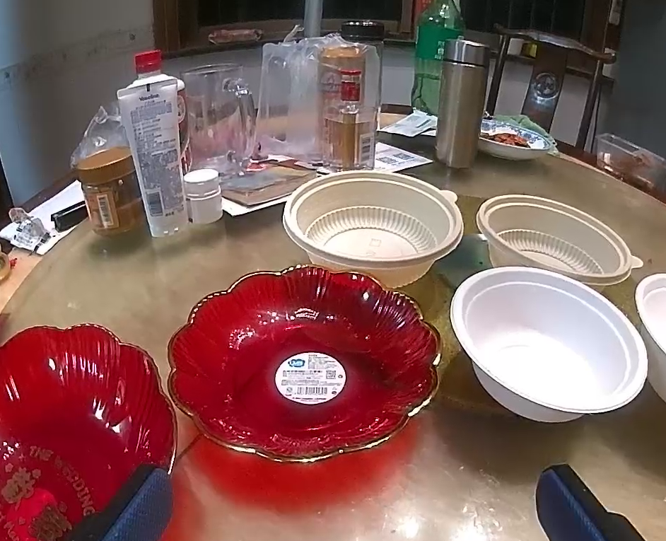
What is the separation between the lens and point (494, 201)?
38.1 cm

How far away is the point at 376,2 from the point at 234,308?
1.593 meters

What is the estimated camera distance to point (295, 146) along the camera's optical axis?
0.567 meters

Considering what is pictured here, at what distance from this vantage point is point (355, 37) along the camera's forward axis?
0.569 metres

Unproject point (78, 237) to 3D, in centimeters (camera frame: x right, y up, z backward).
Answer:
(-31.8, 5.3, -47.9)

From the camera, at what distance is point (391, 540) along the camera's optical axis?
0.668ft

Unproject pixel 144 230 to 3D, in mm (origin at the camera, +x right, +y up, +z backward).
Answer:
(-222, 53, -481)

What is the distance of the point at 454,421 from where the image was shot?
0.271 metres

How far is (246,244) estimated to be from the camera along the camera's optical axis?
452 mm

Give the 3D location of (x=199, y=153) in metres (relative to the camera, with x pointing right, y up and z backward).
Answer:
(-0.162, 0.146, -0.500)

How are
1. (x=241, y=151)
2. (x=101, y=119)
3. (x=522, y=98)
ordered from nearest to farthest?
1. (x=241, y=151)
2. (x=101, y=119)
3. (x=522, y=98)

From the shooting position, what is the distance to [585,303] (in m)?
0.270

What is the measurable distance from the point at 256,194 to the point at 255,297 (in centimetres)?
19.5

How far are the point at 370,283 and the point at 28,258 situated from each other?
0.444 metres

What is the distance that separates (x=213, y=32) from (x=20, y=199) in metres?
1.079

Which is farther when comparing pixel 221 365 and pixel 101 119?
pixel 101 119

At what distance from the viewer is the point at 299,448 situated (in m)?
0.195

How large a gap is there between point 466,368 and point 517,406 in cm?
8.0

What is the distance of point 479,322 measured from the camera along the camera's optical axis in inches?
10.70

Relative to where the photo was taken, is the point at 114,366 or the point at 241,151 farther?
the point at 241,151

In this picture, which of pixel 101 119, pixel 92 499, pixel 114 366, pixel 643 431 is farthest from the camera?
pixel 101 119

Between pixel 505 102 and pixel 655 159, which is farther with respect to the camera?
pixel 505 102
